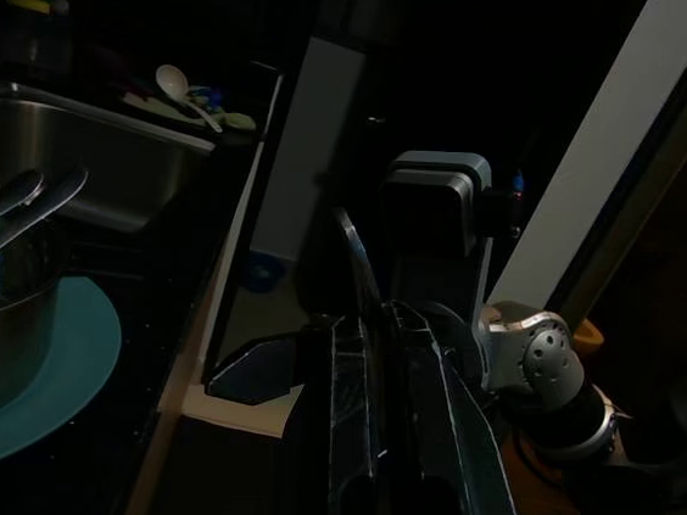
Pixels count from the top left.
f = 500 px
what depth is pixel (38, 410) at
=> 24.7 cm
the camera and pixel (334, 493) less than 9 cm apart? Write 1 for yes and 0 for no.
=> 1
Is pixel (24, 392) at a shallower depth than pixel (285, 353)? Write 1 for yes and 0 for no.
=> 0
